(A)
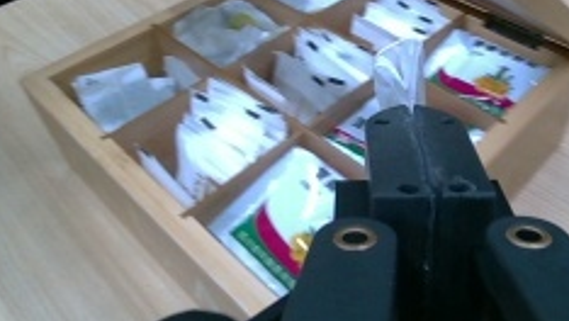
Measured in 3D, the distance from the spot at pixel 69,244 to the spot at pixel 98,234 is 1.6 cm.
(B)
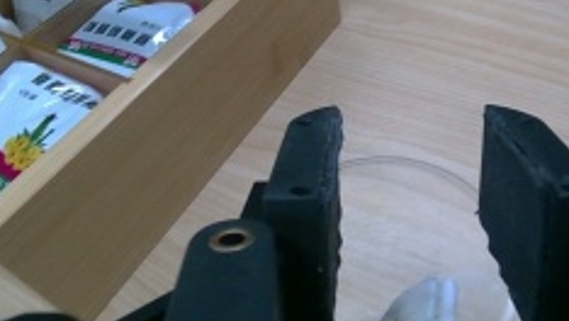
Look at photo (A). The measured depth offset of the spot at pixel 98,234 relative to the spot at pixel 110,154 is 6.3 cm.
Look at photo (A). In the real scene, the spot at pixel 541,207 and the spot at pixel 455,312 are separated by 25.3 cm, point to point.
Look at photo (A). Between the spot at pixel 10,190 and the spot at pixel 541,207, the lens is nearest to the spot at pixel 541,207.
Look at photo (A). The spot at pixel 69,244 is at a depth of 32.9 cm.
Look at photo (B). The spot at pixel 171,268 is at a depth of 25.8 cm.
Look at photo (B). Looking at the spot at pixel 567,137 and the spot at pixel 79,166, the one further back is the spot at pixel 567,137.
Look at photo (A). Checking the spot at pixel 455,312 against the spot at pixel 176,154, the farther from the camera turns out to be the spot at pixel 176,154.
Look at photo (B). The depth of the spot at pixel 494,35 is 31.2 cm.
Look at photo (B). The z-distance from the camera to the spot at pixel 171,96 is 23.8 cm.
